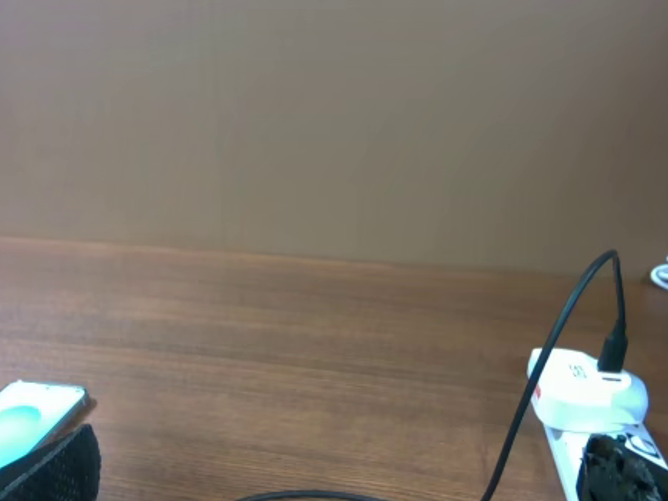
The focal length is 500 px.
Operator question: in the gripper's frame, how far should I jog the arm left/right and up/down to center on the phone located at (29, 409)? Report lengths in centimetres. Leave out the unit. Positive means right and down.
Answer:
(-23.0, 17.0)
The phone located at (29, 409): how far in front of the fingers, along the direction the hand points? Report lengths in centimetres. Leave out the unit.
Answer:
21.7
